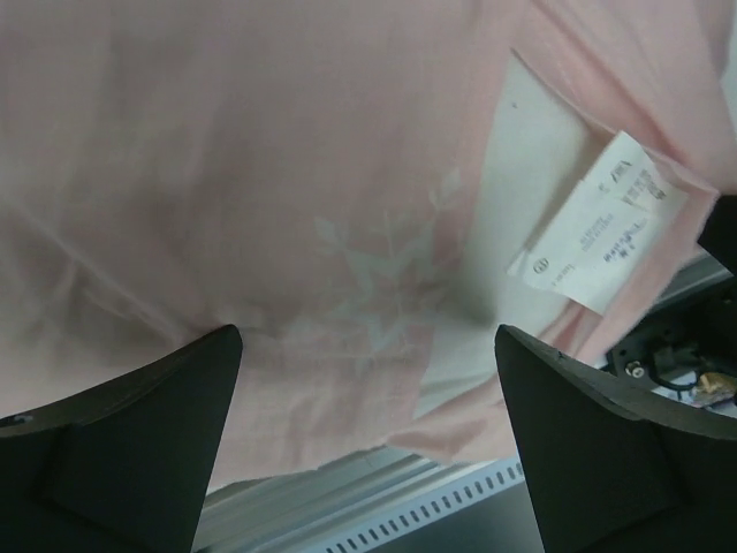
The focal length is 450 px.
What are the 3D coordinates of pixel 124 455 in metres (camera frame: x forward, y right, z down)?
(0.082, -0.042, 0.031)

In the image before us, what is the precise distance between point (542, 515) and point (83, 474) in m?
0.099

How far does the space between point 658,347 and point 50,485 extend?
0.421 m

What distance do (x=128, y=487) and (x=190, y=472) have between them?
28 mm

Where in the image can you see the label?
[598, 224]

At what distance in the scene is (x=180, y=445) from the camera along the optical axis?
0.343 ft

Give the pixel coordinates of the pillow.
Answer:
[518, 173]

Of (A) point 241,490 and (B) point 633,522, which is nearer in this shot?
(B) point 633,522

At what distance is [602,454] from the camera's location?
80 mm

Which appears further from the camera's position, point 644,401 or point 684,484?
point 644,401

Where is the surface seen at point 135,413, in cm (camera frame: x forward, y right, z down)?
(8.5, -4.2, 2.4)

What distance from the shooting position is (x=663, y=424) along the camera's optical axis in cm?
7.0

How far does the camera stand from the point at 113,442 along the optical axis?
0.256 ft

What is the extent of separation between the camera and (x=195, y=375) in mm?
113

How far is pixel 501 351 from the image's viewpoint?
14.4 centimetres

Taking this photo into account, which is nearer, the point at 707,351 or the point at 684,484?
the point at 684,484

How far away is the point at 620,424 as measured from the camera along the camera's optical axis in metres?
0.074

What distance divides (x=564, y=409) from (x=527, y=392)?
2.3cm

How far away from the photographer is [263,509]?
402mm
